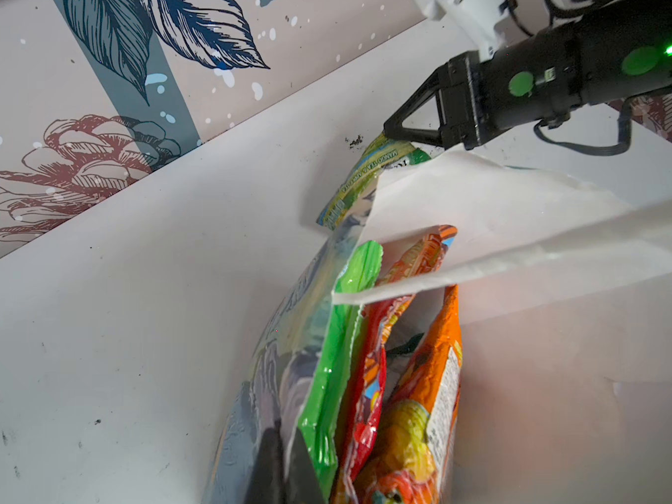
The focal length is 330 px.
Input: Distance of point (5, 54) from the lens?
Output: Around 27.9 centimetres.
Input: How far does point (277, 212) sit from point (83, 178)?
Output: Around 27.1 centimetres.
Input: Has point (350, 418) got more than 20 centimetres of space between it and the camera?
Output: No.
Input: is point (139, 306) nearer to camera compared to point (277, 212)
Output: Yes.
